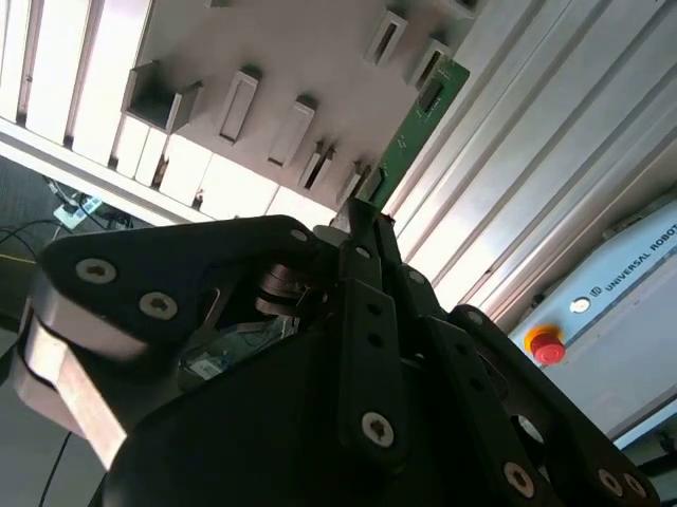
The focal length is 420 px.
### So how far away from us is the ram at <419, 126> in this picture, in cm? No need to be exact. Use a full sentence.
From the lens, the ram at <419, 126> is about 16 centimetres away.

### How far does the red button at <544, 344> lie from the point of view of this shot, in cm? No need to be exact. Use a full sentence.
The red button at <544, 344> is at a depth of 38 centimetres.

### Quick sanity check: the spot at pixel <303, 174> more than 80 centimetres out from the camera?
no

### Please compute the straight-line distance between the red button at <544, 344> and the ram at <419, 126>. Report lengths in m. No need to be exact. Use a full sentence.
The straight-line distance between the red button at <544, 344> and the ram at <419, 126> is 0.31 metres.

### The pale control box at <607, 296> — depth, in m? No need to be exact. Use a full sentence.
Measured from the camera, the pale control box at <607, 296> is 0.37 metres away.

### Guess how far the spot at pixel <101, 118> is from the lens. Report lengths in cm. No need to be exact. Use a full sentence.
In this image, the depth of the spot at pixel <101, 118> is roughly 35 centimetres.

